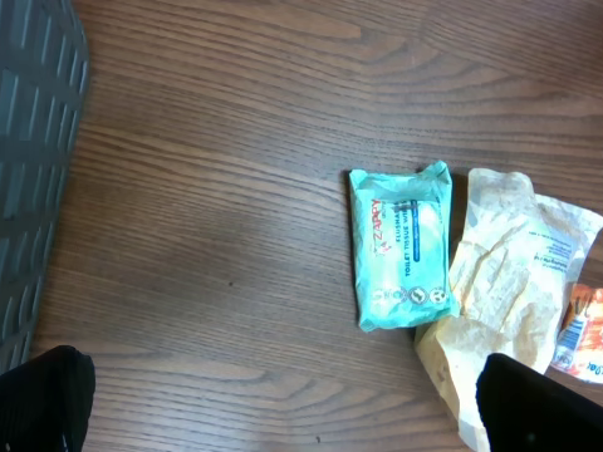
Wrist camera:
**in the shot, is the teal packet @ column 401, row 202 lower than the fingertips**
no

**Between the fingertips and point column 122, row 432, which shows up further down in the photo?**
point column 122, row 432

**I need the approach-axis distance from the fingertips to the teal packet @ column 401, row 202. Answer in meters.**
0.212

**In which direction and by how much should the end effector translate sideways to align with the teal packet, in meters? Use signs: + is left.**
-0.089

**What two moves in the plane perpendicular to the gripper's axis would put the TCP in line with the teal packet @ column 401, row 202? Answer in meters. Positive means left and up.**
[-0.089, -0.046]

